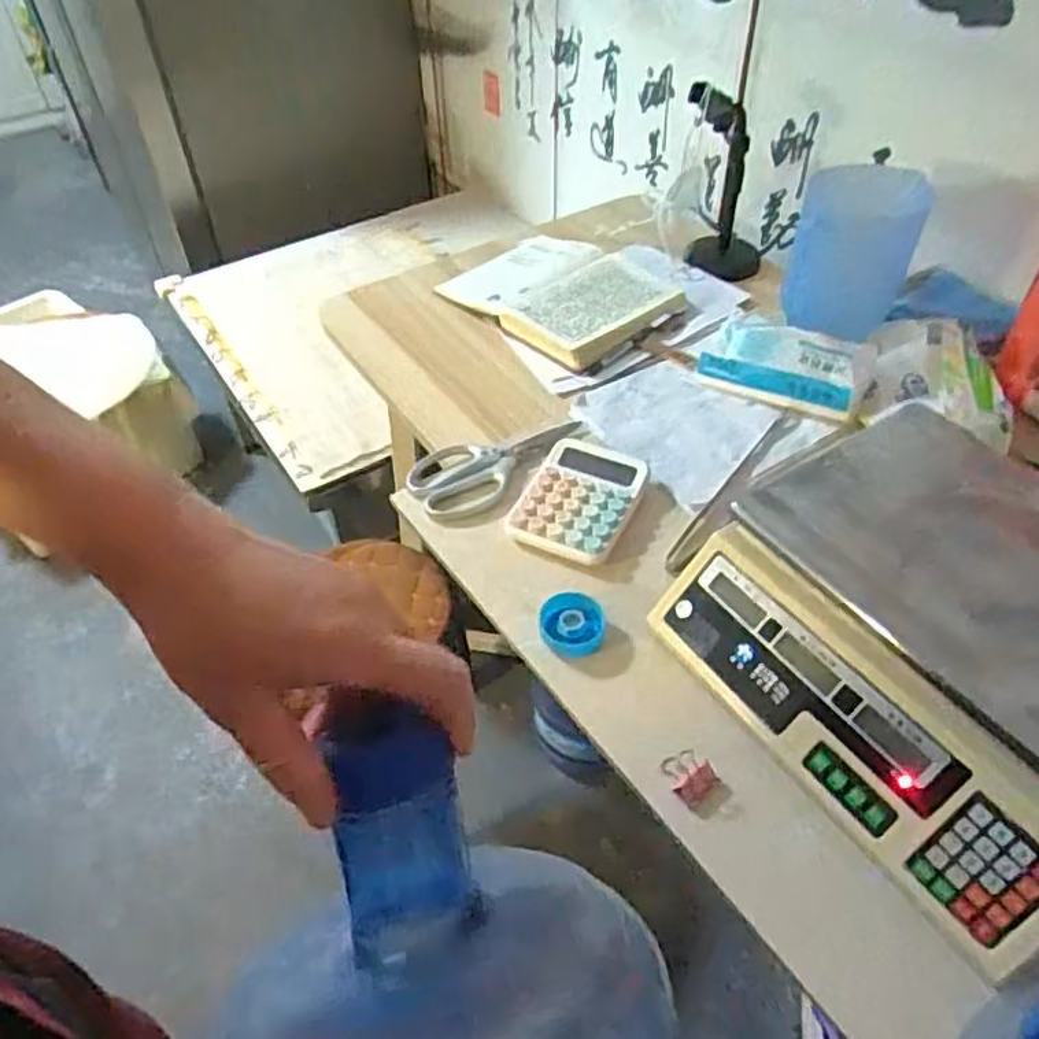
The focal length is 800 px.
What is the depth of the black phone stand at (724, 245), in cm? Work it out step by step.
Opposite edges: (722, 92), (721, 280)
True size ~ 26.1 cm
Size in the image = sqrt((722 - 721)**2 + (280 - 92)**2) = 188 px
Distance from the camera = focal length * true size / size in the image = 800 * 26.1 / 188 = 111.1 cm
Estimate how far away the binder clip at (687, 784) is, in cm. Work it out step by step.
Opposite edges: (667, 756), (706, 803)
True size ~ 4.6 cm
Size in the image = sqrt((706 - 667)**2 + (803 - 756)**2) = 61 px
Distance from the camera = focal length * true size / size in the image = 800 * 4.6 / 61 = 60.3 cm
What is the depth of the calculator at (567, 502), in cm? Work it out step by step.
Opposite edges: (604, 447), (550, 555)
True size ~ 12.1 cm
Size in the image = sqrt((604 - 550)**2 + (555 - 447)**2) = 121 px
Distance from the camera = focal length * true size / size in the image = 800 * 12.1 / 121 = 80.0 cm
